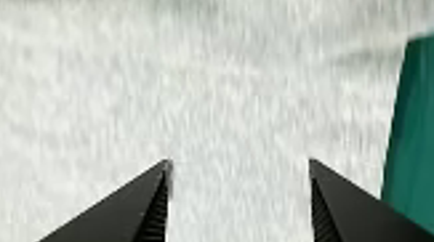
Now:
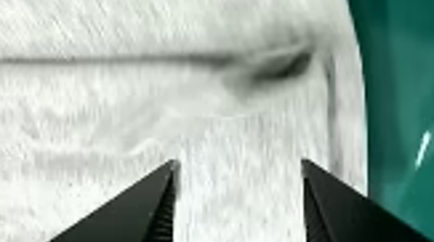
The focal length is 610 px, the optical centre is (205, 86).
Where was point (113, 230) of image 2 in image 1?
on the gripper
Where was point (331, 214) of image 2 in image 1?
on the gripper
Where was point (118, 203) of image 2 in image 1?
on the gripper
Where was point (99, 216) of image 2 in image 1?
on the gripper
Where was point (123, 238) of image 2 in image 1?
on the gripper
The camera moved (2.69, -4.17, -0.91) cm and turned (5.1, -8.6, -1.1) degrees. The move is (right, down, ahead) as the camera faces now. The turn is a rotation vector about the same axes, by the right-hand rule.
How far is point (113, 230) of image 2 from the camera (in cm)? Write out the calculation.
In image 1: it moves with the camera, so can't triangulate
Depth by eye ≈ 12.2 cm
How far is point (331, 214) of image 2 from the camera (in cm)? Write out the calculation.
In image 1: it moves with the camera, so can't triangulate
Depth by eye ≈ 13.0 cm
